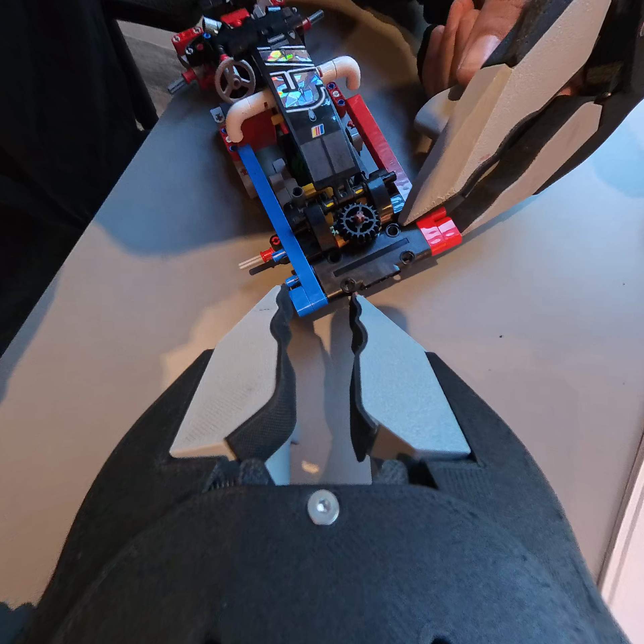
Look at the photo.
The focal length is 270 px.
how far is the grey tabletop at column 522, row 331 from the spot at column 108, row 142 in real life
Answer: The distance is about 340 mm.
So how much further back is the grey tabletop at column 522, row 331 than the lego car at column 306, row 163, then?
Answer: The grey tabletop at column 522, row 331 sits 43 mm further back.
What distance separates the black end plate at column 369, row 261 from the camera?
Answer: Somewhere near 134 mm.
Which is at a greater distance from the camera, the spot at column 279, row 355 or the spot at column 453, row 73?
Answer: The spot at column 453, row 73 is further away.
Guess how far the blue beam at column 278, row 223 is from the lens.
Answer: Its depth is about 143 mm.
Please tell me the depth of the spot at column 217, row 249 as seen from the camera.
Answer: Somewhere near 191 mm.
